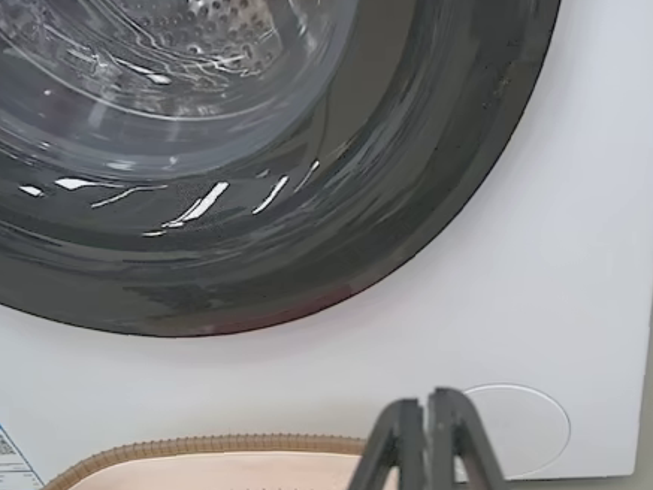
The actual distance between pixel (112, 118) and pixel (372, 99) is close to 7.0 inches.
The actual distance between pixel (298, 489) and pixel (429, 205) is close to 10.1 inches.
The actual distance between pixel (348, 26) and pixel (32, 369) is close to 15.5 inches.
Judging by eye, pixel (298, 489) is 22.2 inches from the camera.
The distance from the camera to pixel (112, 118) comes out to 20.0 inches.
In this photo, of pixel (32, 369) and pixel (429, 205), the more distant one is pixel (32, 369).
